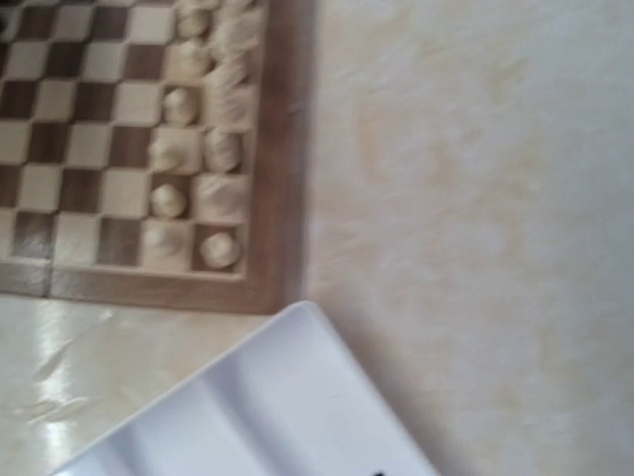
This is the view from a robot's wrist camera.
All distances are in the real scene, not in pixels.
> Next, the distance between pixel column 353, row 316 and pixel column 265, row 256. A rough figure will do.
7 cm
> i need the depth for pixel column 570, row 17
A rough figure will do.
38 cm
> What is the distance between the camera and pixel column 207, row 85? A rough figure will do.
32 cm
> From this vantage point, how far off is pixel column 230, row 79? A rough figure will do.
32 cm
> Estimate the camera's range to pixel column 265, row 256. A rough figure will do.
30 cm
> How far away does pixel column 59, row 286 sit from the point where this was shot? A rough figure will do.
29 cm
